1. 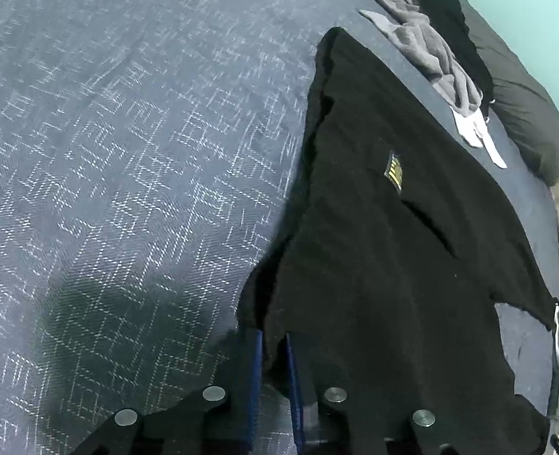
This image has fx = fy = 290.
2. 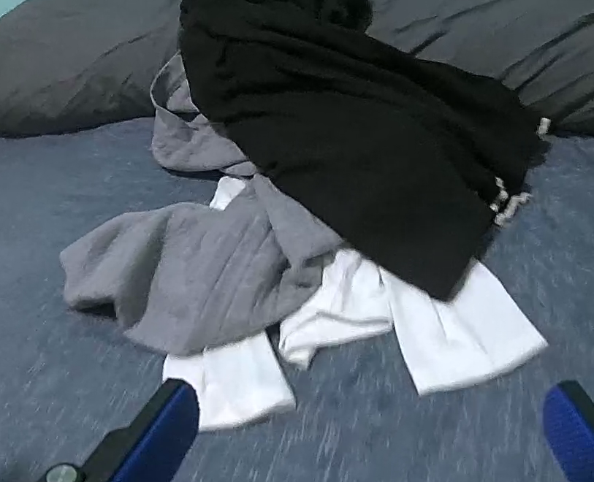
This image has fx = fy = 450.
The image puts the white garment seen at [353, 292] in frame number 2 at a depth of 36.8 cm.
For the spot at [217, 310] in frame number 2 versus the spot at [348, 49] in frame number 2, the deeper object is the spot at [348, 49] in frame number 2.
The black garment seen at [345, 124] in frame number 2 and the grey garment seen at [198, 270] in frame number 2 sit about 20.1 cm from each other.
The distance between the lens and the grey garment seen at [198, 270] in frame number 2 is 38.6 cm.
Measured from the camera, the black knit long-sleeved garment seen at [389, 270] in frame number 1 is 18.7 cm away.
